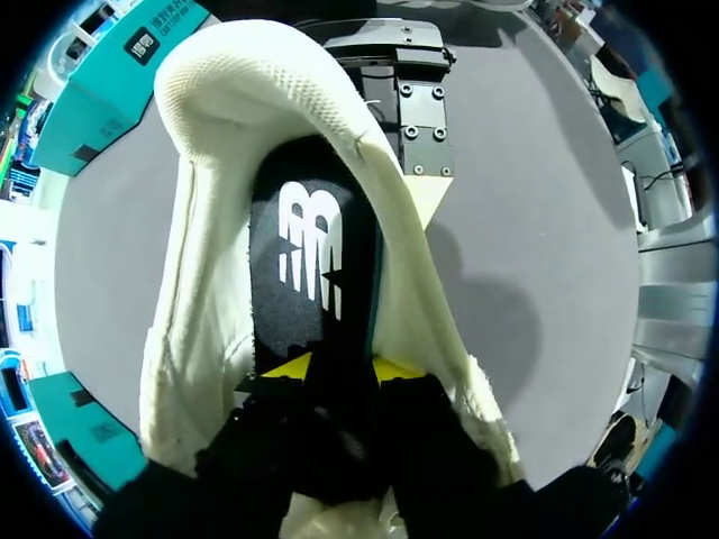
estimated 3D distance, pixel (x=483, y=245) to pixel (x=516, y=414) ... 13.5 cm
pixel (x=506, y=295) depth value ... 13.0 cm
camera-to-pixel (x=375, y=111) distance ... 14.3 cm
